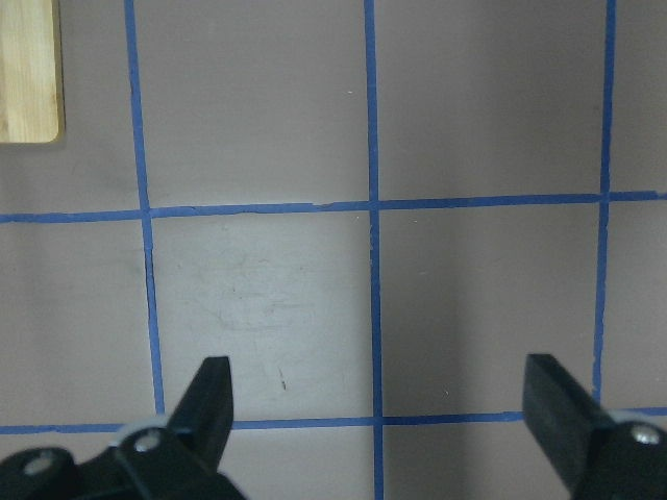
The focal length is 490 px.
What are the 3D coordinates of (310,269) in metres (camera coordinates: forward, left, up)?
(0.514, 0.034, -0.022)

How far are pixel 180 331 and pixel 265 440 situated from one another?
0.498 ft

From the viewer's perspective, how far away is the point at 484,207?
0.506 metres

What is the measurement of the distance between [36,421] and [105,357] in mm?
110

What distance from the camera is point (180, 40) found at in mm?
485

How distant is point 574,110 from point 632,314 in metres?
0.224

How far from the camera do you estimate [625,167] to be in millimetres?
500

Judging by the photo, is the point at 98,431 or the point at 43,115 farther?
the point at 98,431

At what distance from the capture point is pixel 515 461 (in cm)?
54.2

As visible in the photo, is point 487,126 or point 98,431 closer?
point 487,126

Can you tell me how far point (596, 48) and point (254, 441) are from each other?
1.788 ft

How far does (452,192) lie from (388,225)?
0.075 meters

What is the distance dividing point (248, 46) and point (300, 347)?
315mm

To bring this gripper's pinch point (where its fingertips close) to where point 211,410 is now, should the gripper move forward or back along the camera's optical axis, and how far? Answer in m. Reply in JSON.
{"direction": "back", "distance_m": 0.036}

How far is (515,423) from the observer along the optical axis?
1.759ft

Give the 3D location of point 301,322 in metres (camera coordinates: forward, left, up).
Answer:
(0.522, 0.043, -0.079)

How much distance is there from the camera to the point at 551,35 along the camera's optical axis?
19.05 inches

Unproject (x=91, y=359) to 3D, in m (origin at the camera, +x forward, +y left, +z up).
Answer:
(0.527, 0.272, -0.121)

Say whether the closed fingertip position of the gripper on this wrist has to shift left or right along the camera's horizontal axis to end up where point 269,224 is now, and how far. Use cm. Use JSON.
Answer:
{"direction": "left", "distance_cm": 8.7}

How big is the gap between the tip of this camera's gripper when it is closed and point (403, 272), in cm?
36.0

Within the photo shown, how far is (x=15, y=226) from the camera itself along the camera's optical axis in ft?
1.669

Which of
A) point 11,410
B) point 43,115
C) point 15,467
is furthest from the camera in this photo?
point 11,410

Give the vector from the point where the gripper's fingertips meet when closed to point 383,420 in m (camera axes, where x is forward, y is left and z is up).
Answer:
(0.376, -0.034, -0.151)

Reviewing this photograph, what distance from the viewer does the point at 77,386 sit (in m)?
0.531

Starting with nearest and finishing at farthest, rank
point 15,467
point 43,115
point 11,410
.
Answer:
1. point 15,467
2. point 43,115
3. point 11,410

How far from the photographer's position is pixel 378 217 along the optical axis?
50.7 centimetres
